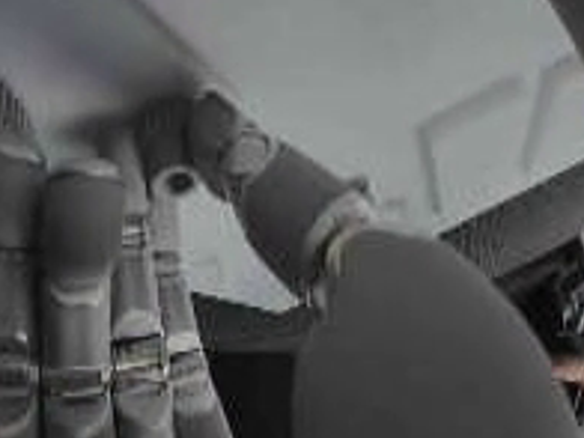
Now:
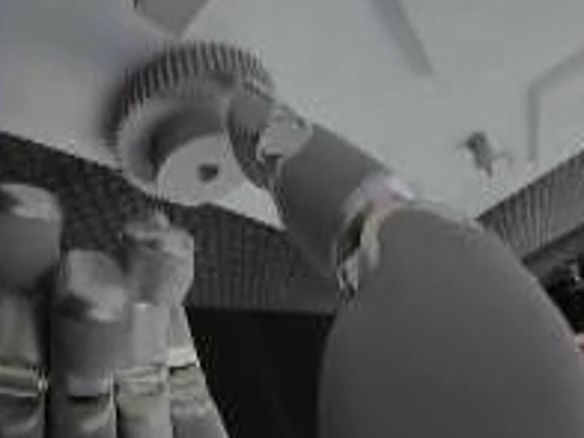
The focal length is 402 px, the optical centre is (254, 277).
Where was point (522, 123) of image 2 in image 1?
[418, 170]
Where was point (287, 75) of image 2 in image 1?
[37, 104]
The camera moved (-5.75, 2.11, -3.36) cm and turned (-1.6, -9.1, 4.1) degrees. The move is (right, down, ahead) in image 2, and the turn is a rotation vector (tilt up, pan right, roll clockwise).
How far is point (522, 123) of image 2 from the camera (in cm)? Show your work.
Same point in image 1: (418, 170)
Lens distortion: too large to triangulate
Depth ≈ 21.3 cm
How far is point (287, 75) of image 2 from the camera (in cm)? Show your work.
Same point in image 1: (37, 104)
Lens distortion: too large to triangulate
Depth ≈ 13.7 cm
